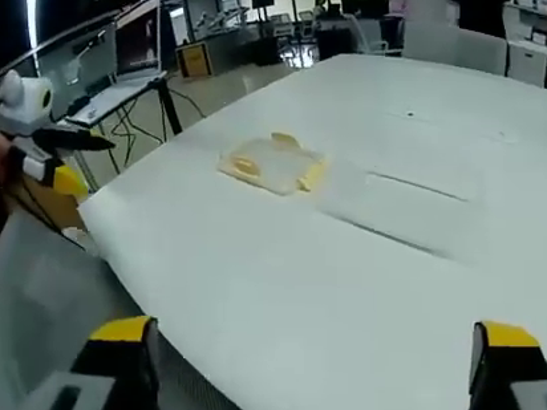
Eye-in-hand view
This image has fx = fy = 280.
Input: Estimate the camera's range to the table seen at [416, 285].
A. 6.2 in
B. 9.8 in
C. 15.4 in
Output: B. 9.8 in
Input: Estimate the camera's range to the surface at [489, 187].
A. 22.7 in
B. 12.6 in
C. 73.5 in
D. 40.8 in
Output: B. 12.6 in
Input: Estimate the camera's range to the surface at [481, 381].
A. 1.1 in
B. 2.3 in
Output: B. 2.3 in
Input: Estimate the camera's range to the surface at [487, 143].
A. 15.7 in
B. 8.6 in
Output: A. 15.7 in
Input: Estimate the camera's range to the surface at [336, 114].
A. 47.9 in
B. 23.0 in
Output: B. 23.0 in
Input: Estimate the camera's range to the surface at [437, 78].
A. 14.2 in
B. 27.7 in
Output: B. 27.7 in
